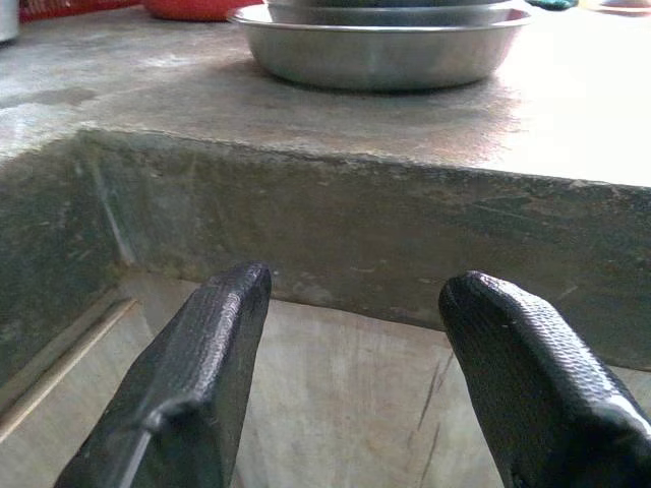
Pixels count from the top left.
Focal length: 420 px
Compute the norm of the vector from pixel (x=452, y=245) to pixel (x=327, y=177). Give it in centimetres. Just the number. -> 5.2
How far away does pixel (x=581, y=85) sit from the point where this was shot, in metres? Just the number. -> 0.217
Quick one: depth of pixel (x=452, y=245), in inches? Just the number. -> 5.9
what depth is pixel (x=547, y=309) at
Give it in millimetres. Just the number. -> 74
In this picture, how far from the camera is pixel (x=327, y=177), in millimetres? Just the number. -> 149
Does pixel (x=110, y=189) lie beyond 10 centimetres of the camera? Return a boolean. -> true
